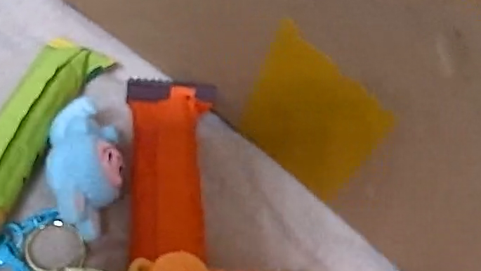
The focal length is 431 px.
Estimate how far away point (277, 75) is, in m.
0.15
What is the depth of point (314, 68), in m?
0.14
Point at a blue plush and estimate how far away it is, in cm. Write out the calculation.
Location: (86, 166)
Opposite edges: (45, 163), (124, 173)
Apparent size = √((124 − 45)² + (173 − 163)²) = 80 px
True size ≈ 2.9 cm
Depth = focal length × true size ÷ apparent size = 431 × 2.9 ÷ 80 = 15.6 cm
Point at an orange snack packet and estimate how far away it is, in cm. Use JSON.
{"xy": [167, 183], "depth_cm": 15.2}
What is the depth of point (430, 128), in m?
0.12
